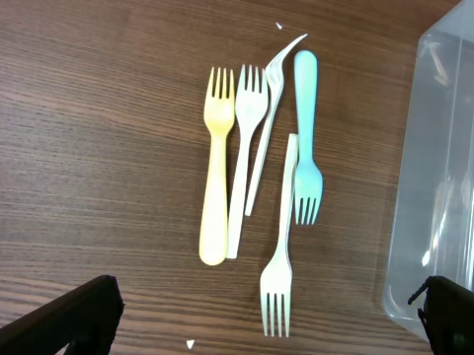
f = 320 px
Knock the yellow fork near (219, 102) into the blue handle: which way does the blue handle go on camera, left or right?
right
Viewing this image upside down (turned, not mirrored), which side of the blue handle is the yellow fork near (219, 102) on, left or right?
right
